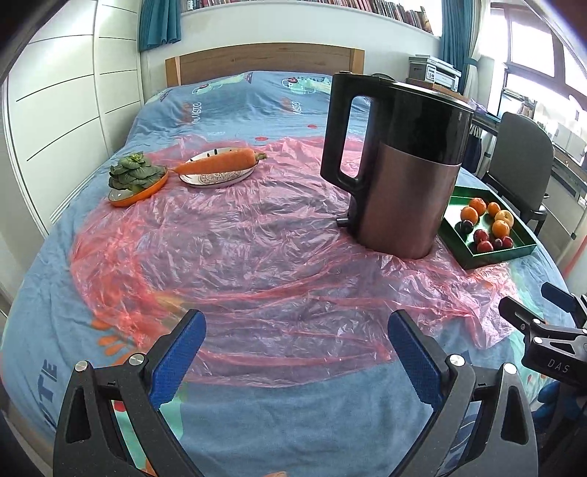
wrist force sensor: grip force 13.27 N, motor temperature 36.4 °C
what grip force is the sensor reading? the grip force is 13.27 N.
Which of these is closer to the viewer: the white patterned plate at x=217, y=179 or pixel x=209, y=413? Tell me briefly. Should be pixel x=209, y=413.
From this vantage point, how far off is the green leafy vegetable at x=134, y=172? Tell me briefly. Somewhere near 0.397m.
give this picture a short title kettle and food on a bed
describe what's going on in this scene a robot gripper is reaching over a bed with a blue printed sheet and a crinkled sheet of see-through pink plastic on top. a carrot and a green leafy vegetable sit on plates, with a big dark kettle and a tray of fruit nearby. there's a wooden headboard, a row of books and a grey chair in the background.
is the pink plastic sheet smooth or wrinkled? wrinkled
